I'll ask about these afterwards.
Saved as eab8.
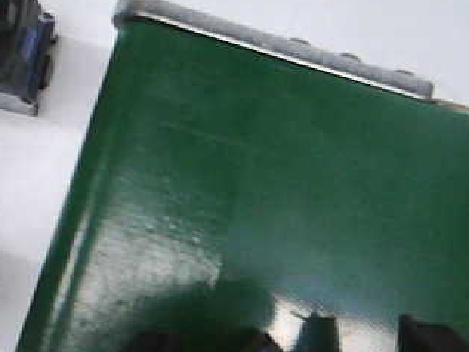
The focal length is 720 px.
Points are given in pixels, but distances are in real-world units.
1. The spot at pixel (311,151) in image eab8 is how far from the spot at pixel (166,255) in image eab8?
42 mm
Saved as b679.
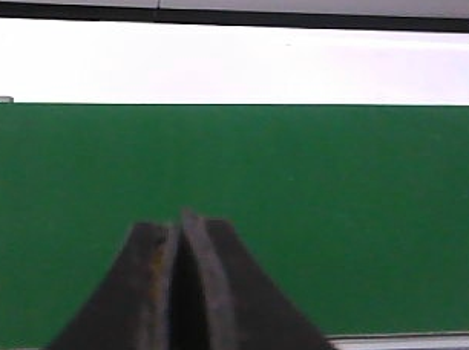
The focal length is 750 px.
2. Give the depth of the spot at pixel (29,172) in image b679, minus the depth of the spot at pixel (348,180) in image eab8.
190 mm
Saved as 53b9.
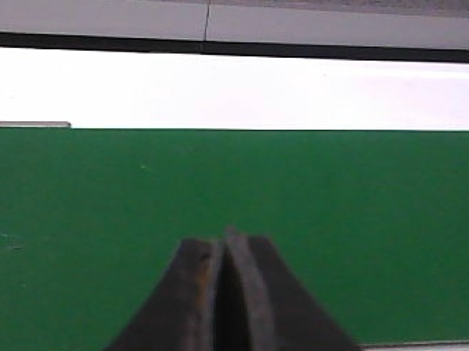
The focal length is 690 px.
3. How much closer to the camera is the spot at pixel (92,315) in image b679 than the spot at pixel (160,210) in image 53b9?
278 mm
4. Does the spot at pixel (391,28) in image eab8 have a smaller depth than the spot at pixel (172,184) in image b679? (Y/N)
Y
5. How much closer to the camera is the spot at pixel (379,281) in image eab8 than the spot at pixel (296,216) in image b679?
202 mm
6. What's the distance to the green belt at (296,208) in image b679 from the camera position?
374 mm
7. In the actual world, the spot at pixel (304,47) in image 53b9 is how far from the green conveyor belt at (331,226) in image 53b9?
277 mm
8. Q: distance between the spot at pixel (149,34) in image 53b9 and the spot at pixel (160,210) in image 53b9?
262 mm
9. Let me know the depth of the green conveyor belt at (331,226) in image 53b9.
371 mm
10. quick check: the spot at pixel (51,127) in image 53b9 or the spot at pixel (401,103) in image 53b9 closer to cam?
the spot at pixel (51,127) in image 53b9
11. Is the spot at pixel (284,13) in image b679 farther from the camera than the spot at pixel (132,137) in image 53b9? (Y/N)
Y
